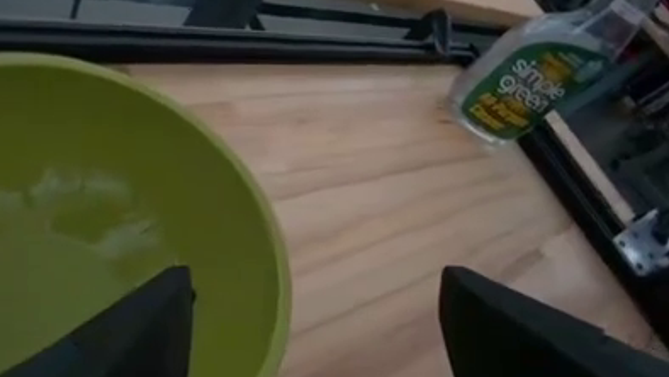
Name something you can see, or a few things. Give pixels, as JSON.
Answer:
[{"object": "clear spray bottle", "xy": [527, 67]}]

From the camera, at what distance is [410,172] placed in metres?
0.54

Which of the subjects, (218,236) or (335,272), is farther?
(335,272)

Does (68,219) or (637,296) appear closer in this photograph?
(68,219)

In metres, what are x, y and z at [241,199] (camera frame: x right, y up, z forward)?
(-0.049, -0.006, 0.286)

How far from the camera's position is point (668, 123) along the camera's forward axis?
3449 mm

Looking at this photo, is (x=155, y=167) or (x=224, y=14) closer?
(x=155, y=167)

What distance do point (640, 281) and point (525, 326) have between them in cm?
67.6

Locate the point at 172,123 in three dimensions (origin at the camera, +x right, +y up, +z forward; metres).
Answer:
(-0.086, 0.035, 0.286)

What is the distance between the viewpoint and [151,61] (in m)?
0.41

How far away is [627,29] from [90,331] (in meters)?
0.64

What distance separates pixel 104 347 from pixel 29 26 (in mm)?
336

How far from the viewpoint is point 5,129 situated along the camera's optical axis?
251mm

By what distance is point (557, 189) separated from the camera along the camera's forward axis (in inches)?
28.31

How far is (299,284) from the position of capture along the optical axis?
37.7cm

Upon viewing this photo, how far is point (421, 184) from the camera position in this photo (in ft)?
1.78

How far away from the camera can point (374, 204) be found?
47.9 centimetres

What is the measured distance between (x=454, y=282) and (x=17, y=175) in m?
0.25
